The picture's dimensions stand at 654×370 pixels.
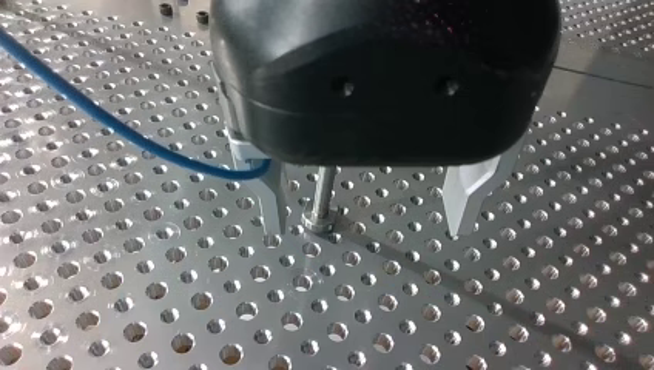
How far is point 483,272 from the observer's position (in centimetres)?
23.3

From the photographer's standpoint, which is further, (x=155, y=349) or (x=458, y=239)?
(x=458, y=239)

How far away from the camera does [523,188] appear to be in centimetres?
27.8

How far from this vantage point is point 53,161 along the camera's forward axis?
24.8 centimetres

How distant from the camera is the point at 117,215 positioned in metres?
0.230

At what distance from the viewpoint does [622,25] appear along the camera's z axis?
1.520ft

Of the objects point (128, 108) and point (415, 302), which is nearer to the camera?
point (415, 302)

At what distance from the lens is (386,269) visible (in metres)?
0.227

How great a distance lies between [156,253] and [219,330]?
0.050 m

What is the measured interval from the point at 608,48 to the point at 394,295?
35.0 centimetres

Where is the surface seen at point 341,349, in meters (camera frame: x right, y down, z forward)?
(0.004, 0.064, 0.196)

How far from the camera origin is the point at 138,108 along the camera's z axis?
28.6cm

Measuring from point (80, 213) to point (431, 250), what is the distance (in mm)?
173

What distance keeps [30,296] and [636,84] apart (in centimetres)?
43.9

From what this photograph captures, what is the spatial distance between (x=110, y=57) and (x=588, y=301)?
322 millimetres

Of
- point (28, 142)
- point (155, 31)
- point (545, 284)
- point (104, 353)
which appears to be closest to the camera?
point (104, 353)

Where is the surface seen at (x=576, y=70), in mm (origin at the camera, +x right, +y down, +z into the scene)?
(201, -103, 386)

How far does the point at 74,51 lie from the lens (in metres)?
0.318

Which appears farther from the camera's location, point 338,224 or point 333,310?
point 338,224

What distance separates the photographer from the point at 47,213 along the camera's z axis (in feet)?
0.738

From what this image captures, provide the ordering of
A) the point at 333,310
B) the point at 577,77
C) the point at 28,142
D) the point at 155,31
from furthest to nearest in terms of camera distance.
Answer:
the point at 577,77
the point at 155,31
the point at 28,142
the point at 333,310

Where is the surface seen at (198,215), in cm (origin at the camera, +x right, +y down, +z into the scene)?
(-6.7, 1.0, 23.6)

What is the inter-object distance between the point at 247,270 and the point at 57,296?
0.079m
